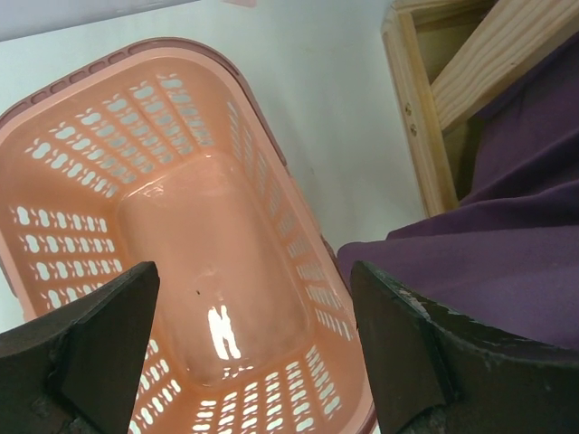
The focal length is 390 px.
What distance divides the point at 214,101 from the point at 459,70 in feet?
0.656

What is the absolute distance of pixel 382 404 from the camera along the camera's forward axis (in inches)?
4.45

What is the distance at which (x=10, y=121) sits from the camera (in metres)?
0.233

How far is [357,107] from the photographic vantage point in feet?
1.432

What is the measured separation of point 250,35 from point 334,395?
0.381 meters

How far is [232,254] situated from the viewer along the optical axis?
41.2cm

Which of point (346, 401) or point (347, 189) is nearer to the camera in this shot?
point (346, 401)

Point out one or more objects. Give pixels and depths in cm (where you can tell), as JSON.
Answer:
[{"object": "orange basket", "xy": [50, 90], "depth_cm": 23.9}, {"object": "purple skirt", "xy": [539, 227]}]

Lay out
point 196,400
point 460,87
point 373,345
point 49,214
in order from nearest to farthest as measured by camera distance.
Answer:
point 373,345 → point 49,214 → point 460,87 → point 196,400

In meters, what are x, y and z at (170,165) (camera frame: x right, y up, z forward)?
(-0.127, 0.055, 0.406)

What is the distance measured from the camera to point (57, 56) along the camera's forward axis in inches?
17.18

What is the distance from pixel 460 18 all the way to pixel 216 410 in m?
0.462

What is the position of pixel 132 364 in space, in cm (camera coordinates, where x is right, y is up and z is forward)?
(-4.7, -4.4, 11.3)

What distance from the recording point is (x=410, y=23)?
39.5 cm

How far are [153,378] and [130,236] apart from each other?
15.0 centimetres

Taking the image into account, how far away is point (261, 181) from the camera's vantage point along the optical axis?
1.094ft

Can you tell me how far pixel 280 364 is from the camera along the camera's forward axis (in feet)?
1.291
